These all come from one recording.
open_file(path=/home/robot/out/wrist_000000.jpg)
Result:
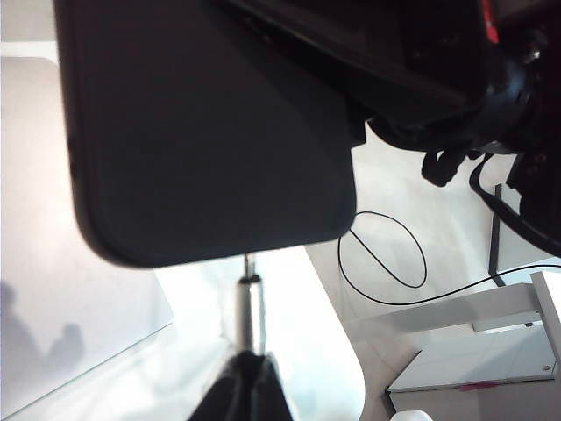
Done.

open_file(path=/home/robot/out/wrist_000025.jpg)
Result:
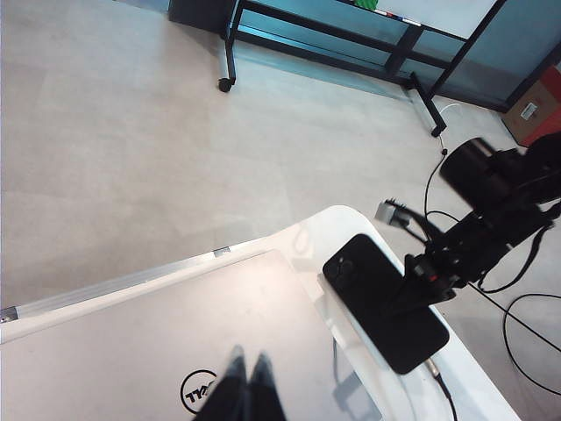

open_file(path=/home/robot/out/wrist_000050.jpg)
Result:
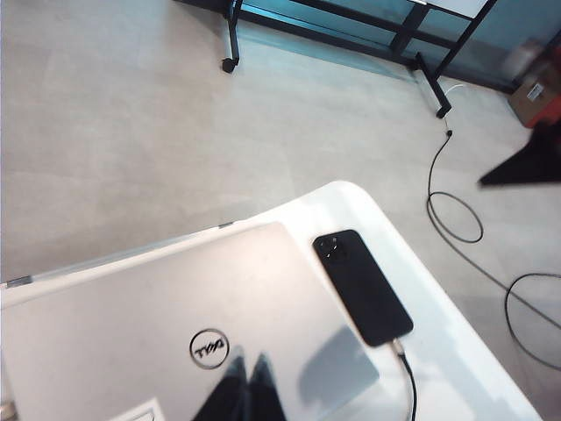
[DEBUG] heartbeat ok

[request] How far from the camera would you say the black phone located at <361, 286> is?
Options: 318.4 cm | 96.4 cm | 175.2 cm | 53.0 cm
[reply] 53.0 cm
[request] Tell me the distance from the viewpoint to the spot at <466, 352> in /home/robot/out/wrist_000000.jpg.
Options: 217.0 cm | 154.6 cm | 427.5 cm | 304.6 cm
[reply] 154.6 cm
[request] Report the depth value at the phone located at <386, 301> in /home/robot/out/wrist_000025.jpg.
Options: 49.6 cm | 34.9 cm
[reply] 49.6 cm
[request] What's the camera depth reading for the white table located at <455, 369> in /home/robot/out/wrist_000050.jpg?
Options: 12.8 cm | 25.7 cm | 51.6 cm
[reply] 51.6 cm
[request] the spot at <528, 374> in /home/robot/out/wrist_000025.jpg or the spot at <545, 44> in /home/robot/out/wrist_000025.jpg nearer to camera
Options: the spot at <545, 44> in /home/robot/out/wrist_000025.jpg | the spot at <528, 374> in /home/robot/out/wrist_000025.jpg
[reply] the spot at <528, 374> in /home/robot/out/wrist_000025.jpg
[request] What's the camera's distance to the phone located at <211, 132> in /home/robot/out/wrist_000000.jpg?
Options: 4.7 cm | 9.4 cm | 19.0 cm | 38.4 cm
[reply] 9.4 cm
